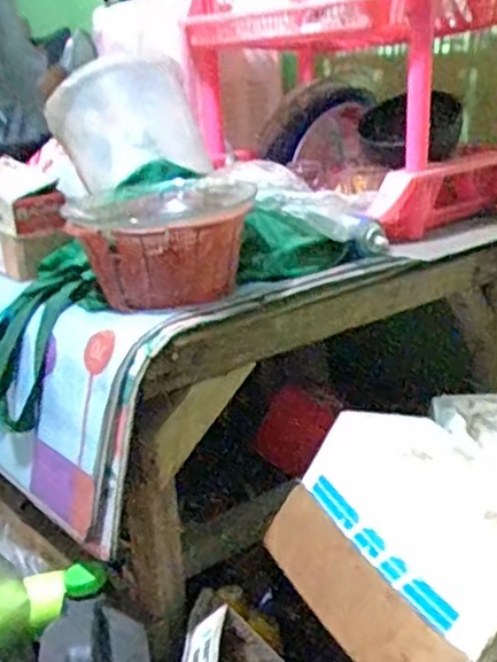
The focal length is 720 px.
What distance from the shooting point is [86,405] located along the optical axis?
2.450ft

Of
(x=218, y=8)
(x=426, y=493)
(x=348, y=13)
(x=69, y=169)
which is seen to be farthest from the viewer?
(x=218, y=8)

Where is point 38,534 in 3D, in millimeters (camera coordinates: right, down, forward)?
(-314, 303, 1064)

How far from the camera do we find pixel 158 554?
0.817 meters

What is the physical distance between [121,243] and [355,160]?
0.448 m

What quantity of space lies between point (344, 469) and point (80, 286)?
14.38 inches

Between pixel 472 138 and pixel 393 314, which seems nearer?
pixel 393 314

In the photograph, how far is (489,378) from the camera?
117.5 cm

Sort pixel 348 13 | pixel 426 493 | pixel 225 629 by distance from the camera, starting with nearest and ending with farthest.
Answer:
pixel 426 493 < pixel 225 629 < pixel 348 13

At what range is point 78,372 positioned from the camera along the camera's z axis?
767mm

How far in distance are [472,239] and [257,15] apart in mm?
447

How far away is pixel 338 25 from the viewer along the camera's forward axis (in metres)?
0.930

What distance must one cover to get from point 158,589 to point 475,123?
0.845 meters

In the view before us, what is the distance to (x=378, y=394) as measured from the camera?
1035mm

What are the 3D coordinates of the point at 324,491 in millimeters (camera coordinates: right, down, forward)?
(85, 179, 797)

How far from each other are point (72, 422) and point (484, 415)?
0.625 metres

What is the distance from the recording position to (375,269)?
2.957ft

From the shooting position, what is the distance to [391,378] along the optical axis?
40.58 inches

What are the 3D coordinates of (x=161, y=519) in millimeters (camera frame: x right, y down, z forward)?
(-98, 211, 799)

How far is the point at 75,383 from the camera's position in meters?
0.774

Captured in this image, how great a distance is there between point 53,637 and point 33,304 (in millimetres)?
371

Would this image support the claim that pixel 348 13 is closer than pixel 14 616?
No

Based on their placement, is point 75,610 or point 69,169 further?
point 69,169
